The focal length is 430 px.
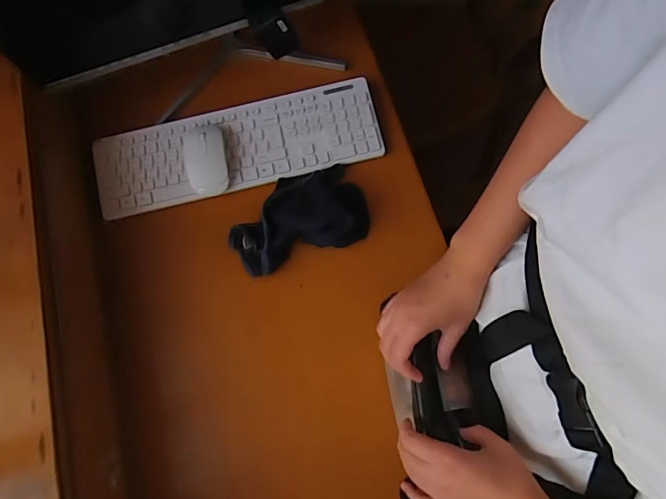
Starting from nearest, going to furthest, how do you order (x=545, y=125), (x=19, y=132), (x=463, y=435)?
(x=545, y=125), (x=463, y=435), (x=19, y=132)

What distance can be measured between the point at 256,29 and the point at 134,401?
22.34 inches

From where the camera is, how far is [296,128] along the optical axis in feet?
2.135

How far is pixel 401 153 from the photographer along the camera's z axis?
650mm

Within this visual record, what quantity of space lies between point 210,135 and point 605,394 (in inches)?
22.36

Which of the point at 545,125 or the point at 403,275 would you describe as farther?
the point at 403,275

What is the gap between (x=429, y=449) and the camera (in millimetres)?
396

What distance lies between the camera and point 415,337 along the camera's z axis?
0.421 metres

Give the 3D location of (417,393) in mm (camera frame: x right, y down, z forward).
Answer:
(91, 156, 460)

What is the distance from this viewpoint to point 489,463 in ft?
1.248

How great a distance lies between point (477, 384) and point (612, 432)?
0.205 metres

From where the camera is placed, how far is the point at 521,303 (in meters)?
0.381

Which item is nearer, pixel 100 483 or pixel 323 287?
pixel 100 483

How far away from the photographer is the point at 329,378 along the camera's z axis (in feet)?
2.077

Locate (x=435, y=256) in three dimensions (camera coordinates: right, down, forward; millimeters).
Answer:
(148, 10, 617)

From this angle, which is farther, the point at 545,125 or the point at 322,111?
the point at 322,111

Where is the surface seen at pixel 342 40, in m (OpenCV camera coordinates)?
(0.014, -0.319, 0.650)

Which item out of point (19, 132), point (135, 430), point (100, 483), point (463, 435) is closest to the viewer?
point (463, 435)

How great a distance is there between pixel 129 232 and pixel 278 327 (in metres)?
0.268

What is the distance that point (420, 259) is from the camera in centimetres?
62.1

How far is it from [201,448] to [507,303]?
18.43 inches

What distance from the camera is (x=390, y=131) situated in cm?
65.9

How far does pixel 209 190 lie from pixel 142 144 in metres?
0.135
